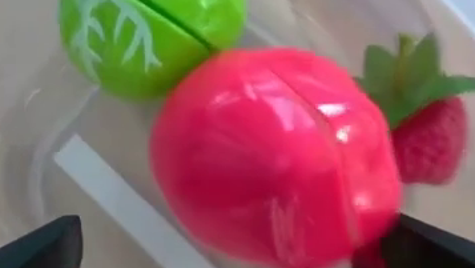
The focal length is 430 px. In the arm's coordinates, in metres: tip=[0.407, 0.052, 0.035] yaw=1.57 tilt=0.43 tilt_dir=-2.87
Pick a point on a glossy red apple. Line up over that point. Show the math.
Glossy red apple: pixel (274, 170)
Spot straight below the gripper: (239, 232)
Error right in the image: about 0.008 m
Error up in the image: about 0.015 m
Image right, in the arm's axes = (cos(yaw), sin(yaw)) = (cos(1.57), sin(1.57)) = (0.001, 1.000)
Image up, in the arm's axes = (-sin(yaw), cos(yaw)) = (-1.000, 0.001)
Move = error right * image right + error up * image up = 0.008 * (0.001, 1.000) + 0.015 * (-1.000, 0.001) = (-0.015, 0.008) m
Target = tip + move = (0.407, 0.052) + (-0.015, 0.008) = (0.392, 0.060) m
Distance to move = sqrt((-0.015)^2 + 0.008^2) = 0.017 m
Lined up already (within 0.02 m)? 0.017 < 0.02, so yes
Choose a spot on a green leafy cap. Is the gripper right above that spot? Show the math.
Green leafy cap: pixel (405, 83)
Spot straight below the gripper: (239, 232)
Error right in the image: about 0.049 m
Error up in the image: about 0.042 m
Image right, in the arm's axes = (cos(yaw), sin(yaw)) = (cos(1.57), sin(1.57)) = (0.001, 1.000)
Image up, in the arm's axes = (-sin(yaw), cos(yaw)) = (-1.000, 0.001)
Move = error right * image right + error up * image up = 0.049 * (0.001, 1.000) + 0.042 * (-1.000, 0.001) = (-0.042, 0.049) m
Target = tip + move = (0.407, 0.052) + (-0.042, 0.049) = (0.365, 0.101) m
Distance to move = sqrt((-0.042)^2 + 0.049^2) = 0.065 m
Lined up (within 0.02 m)? 0.065 >= 0.02, so no
